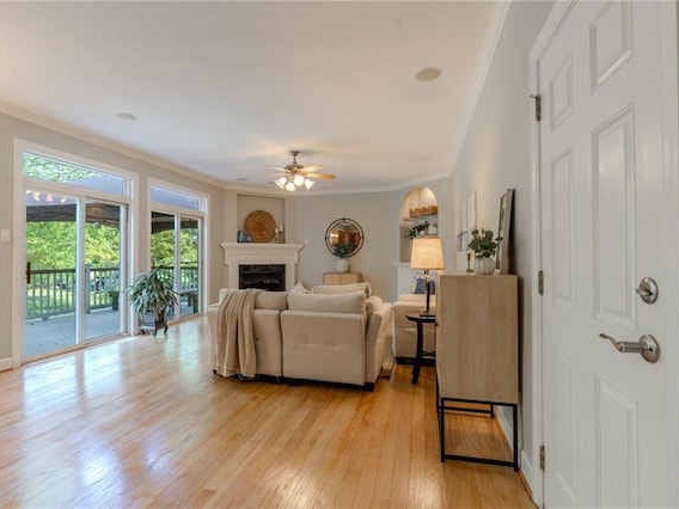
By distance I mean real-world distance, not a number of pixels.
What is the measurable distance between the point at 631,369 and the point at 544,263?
0.71 meters

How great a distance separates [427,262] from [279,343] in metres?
1.59

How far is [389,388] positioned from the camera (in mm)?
3156

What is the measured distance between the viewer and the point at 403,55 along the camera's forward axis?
2.74 meters

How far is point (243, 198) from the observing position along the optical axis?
25.8 feet

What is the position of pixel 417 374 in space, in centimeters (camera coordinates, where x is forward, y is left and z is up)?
(331, -73, -112)

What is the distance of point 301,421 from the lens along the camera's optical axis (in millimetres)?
2529

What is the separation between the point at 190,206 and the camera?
664cm

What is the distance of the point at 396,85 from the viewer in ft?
10.6

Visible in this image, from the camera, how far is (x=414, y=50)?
2674 millimetres

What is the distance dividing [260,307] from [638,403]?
9.40 feet

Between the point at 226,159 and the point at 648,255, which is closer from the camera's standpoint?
the point at 648,255

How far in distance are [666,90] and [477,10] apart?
1.86 metres

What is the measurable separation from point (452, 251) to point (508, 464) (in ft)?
14.4

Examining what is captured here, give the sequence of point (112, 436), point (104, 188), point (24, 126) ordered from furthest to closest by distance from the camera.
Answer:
point (104, 188), point (24, 126), point (112, 436)

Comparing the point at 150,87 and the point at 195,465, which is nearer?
the point at 195,465

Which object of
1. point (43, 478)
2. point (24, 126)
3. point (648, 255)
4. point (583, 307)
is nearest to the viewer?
point (648, 255)

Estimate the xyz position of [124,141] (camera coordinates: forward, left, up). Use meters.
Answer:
(4.71, 2.91, 1.52)

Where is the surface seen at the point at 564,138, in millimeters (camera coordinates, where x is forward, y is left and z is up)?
(1392, -873, 452)

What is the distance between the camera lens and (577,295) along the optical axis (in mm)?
1299

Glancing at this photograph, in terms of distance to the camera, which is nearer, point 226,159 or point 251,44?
point 251,44

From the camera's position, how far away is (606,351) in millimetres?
1109

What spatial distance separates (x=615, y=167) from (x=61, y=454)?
3024 mm
